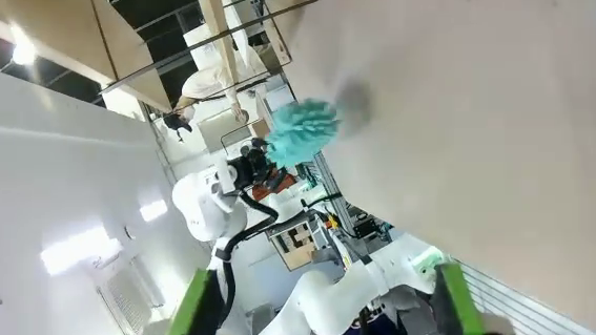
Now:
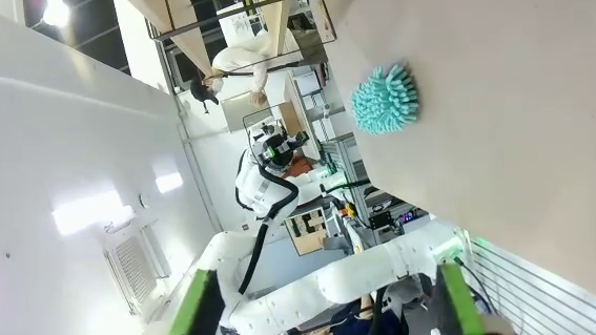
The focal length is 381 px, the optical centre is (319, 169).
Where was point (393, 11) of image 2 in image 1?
[336, 32]
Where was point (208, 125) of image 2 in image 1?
[187, 148]
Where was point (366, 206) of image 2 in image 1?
[349, 216]
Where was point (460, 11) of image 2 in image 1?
[395, 31]
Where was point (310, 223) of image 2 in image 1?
[297, 237]
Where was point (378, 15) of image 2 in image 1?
[324, 37]
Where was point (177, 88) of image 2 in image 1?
[152, 115]
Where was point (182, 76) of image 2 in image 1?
hidden
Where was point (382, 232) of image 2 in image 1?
[368, 240]
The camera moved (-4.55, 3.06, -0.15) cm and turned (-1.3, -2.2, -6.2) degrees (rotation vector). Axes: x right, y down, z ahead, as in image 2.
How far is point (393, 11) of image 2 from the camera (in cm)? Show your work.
Match in image 1: (336, 32)
Lens distortion: too large to triangulate
Depth by eye ≈ 55.3 cm
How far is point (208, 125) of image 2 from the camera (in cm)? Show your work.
Match in image 1: (187, 148)
Lens distortion: too large to triangulate
Depth by eye ≈ 551.6 cm
